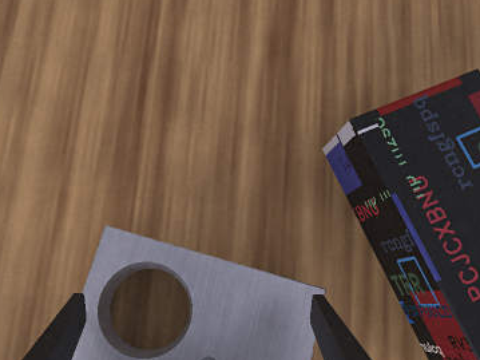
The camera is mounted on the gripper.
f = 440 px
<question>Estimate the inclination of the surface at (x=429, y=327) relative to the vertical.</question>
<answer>about 0°</answer>
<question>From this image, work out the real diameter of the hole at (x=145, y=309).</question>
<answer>about 3.5 cm</answer>
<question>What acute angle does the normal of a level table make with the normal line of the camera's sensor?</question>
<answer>about 18°</answer>
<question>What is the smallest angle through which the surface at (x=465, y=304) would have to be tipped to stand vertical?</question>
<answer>about 90°</answer>
